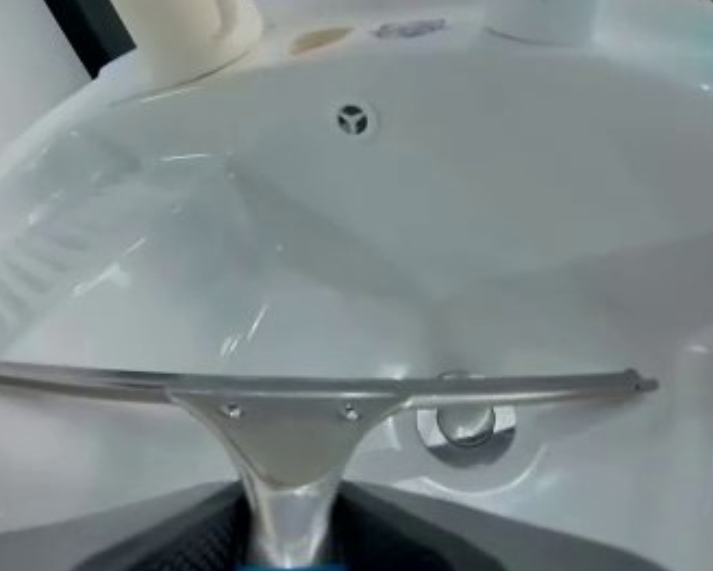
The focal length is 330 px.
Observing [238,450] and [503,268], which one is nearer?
[238,450]

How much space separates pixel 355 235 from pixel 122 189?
0.627 ft

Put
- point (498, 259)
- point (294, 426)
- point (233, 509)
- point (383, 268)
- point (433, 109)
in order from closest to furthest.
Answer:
1. point (233, 509)
2. point (294, 426)
3. point (433, 109)
4. point (498, 259)
5. point (383, 268)

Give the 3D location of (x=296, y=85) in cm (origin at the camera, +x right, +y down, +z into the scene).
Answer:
(-2.9, -10.9, 16.5)

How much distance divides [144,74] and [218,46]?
4.90 inches

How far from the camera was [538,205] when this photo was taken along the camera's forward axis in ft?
0.515

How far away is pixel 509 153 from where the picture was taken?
14.8cm

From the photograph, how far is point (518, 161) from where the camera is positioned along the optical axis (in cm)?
14.8

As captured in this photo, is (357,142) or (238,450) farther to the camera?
(357,142)

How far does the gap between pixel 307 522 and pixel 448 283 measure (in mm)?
160

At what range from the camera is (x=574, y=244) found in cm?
16.0

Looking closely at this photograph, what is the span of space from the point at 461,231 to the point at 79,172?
12.72 inches

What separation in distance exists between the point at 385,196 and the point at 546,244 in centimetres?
8.9

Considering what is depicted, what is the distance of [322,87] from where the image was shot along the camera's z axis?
0.161 meters

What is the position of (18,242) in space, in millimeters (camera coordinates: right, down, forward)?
(-274, -45, 185)

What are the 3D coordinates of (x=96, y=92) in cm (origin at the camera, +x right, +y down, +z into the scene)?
(-24.9, -20.7, 24.6)

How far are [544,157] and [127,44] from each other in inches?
22.39

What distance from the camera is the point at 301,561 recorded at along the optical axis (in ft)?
0.235

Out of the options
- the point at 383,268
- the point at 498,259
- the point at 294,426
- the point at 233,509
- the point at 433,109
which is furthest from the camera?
the point at 383,268

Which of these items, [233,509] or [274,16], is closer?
[233,509]

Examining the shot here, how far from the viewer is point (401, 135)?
16.3cm

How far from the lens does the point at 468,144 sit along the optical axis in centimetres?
15.3

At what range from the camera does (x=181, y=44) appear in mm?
162
